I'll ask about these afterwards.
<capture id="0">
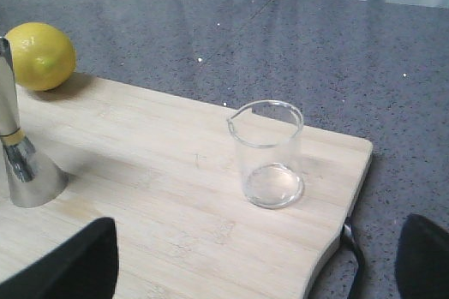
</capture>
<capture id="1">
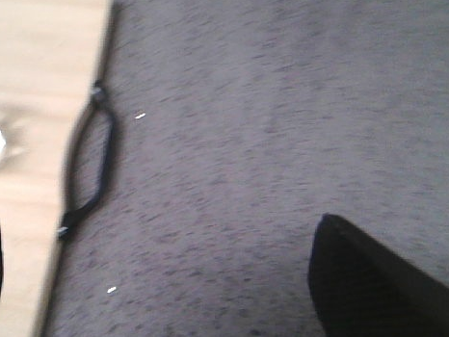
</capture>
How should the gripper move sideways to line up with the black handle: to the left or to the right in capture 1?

left

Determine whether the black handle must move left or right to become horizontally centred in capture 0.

left

